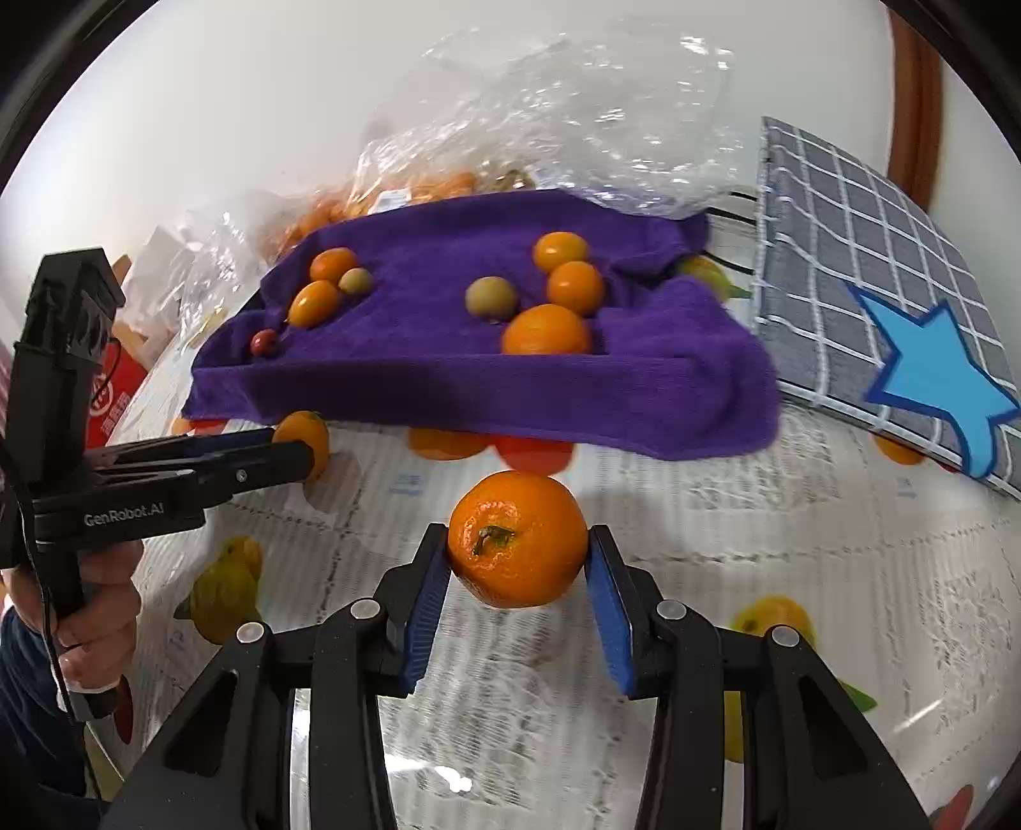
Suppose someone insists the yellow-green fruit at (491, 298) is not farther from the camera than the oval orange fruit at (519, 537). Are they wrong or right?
Wrong
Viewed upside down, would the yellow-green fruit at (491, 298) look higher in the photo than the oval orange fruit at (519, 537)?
No
